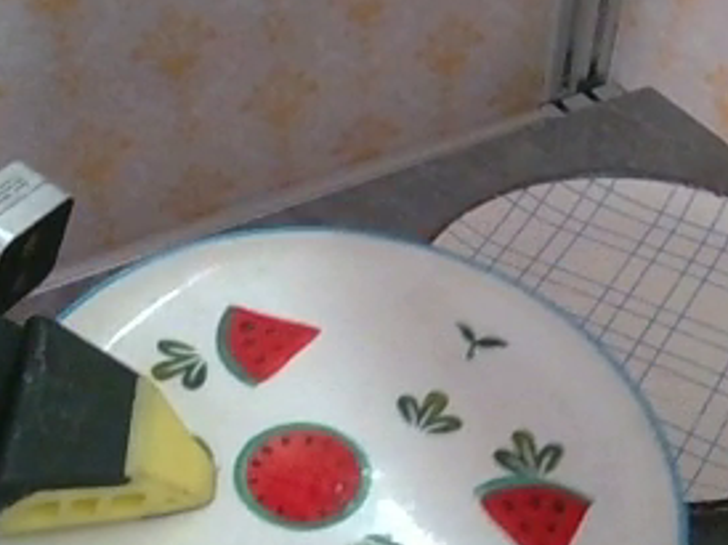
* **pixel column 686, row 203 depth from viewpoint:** 0.66 meters
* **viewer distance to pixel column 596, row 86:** 0.86 meters
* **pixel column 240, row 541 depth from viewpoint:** 0.29 meters
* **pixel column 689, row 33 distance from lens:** 0.77 meters
